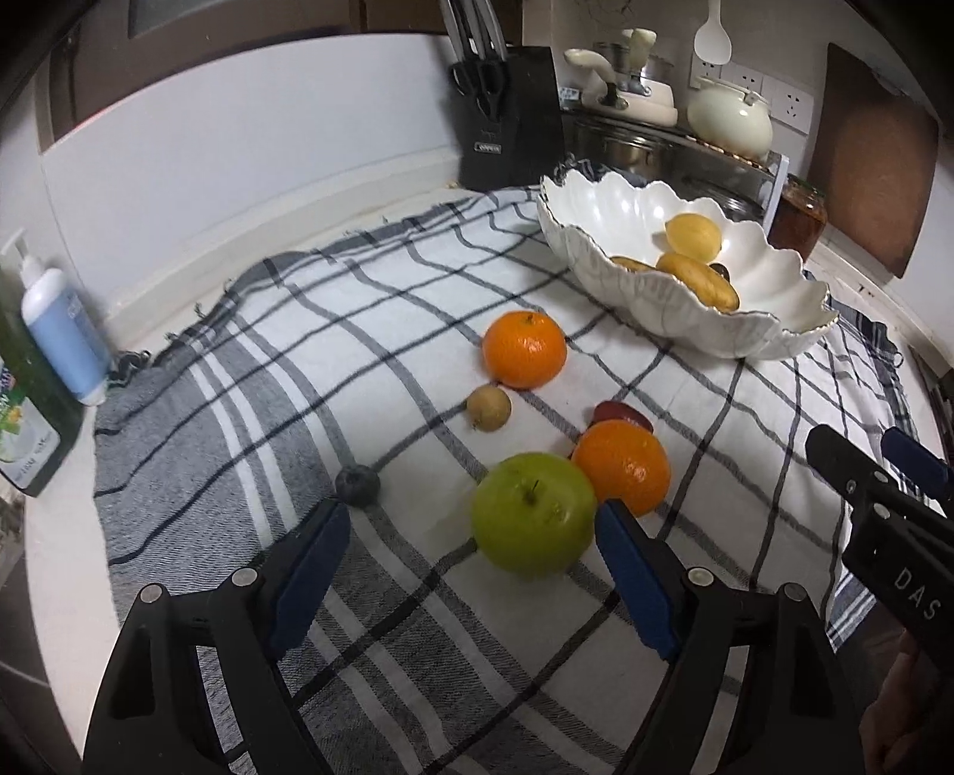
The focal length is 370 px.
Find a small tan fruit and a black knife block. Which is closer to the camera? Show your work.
Small tan fruit: at (488, 405), depth ≈ 18.3 cm
Black knife block: at (514, 149), depth ≈ 39.3 cm
Comparison: 18.3 < 39.3
Closer: small tan fruit
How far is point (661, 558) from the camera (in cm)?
7.7
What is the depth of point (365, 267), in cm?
30.5
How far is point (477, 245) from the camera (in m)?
0.34
